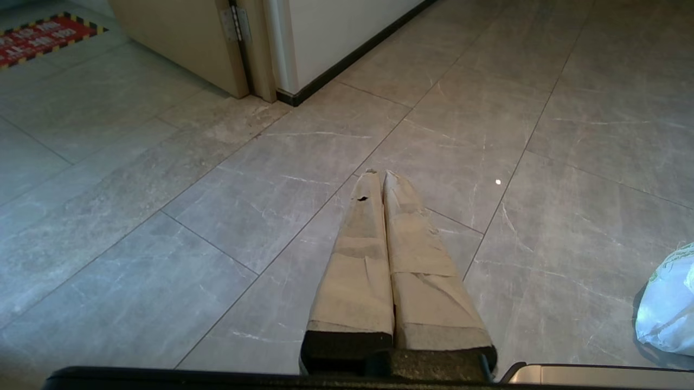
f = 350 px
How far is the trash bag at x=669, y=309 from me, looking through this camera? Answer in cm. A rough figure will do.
Estimated at 67 centimeters.
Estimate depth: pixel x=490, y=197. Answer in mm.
Around 1009 millimeters.
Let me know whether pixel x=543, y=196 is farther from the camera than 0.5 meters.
yep
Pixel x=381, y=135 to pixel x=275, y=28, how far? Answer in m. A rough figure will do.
0.48 meters or so.
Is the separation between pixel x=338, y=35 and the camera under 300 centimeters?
yep
